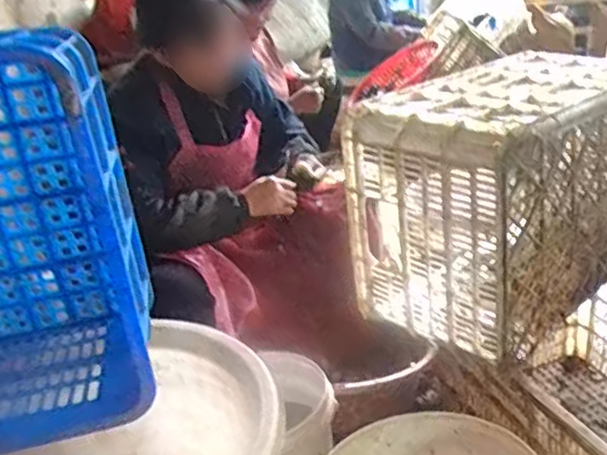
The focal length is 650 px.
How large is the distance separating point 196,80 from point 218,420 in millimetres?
711

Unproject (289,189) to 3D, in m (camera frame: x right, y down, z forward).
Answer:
(-0.024, -0.081, 1.413)

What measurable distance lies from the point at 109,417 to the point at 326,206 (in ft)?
3.038

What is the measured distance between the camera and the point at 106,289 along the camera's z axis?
0.952m

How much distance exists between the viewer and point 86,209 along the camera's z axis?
0.882m

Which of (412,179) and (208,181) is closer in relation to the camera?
(412,179)

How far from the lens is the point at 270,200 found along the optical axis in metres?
1.391

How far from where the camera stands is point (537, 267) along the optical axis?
976mm

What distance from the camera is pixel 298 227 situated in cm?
157.7

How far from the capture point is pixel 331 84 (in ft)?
7.126

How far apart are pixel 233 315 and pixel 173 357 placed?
49.6 cm

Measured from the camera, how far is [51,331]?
3.191 feet

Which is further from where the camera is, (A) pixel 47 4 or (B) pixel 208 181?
(A) pixel 47 4

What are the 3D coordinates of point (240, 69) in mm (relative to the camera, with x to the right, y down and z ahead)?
(-131, -344, 1455)

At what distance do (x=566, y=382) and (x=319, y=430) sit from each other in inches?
26.37

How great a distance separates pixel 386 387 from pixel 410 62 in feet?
4.806

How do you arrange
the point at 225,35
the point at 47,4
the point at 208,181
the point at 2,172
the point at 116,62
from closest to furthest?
the point at 2,172, the point at 225,35, the point at 208,181, the point at 116,62, the point at 47,4

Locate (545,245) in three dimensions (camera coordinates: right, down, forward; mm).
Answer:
(380, 28, 975)

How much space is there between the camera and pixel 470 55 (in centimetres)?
207.6

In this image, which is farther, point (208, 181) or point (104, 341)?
point (208, 181)

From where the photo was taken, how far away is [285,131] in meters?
1.676

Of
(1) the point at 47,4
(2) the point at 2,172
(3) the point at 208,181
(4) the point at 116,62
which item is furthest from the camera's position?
(1) the point at 47,4

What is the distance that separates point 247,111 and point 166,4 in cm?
29.8
